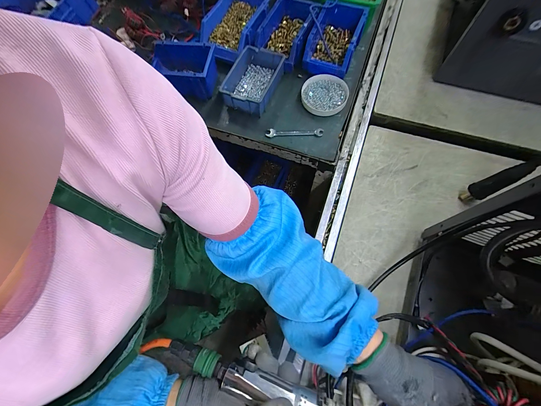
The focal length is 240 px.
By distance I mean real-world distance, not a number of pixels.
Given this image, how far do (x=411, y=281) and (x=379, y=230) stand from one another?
10.1 centimetres

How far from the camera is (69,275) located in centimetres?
17.7

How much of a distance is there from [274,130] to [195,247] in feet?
0.984

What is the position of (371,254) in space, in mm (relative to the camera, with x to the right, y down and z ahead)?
(188, 95, 447)

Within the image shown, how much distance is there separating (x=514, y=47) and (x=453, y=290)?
0.468m

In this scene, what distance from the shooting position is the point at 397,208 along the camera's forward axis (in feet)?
1.558

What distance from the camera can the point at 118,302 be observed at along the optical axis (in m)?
0.223

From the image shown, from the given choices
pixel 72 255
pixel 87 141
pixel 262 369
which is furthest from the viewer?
pixel 262 369

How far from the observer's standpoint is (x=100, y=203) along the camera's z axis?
0.553 feet

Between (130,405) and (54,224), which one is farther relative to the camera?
(130,405)

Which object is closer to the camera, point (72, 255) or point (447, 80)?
point (72, 255)

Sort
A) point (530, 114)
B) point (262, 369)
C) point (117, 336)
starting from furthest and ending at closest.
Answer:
point (530, 114)
point (262, 369)
point (117, 336)

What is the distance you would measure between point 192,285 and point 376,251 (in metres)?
0.359

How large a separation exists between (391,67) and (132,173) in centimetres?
67.7

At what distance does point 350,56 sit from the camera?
538mm

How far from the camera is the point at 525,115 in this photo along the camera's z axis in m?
0.508

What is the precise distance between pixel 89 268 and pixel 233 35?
1.939 ft

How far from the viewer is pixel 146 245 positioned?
0.222 m

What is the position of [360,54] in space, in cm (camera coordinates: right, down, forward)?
(23.1, -38.2, 61.8)

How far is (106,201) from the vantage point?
0.558ft

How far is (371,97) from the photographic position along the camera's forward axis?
58.6cm

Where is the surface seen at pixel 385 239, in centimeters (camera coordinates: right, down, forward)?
(21.8, 6.9, 45.5)

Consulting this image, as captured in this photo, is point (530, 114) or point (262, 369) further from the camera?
point (530, 114)
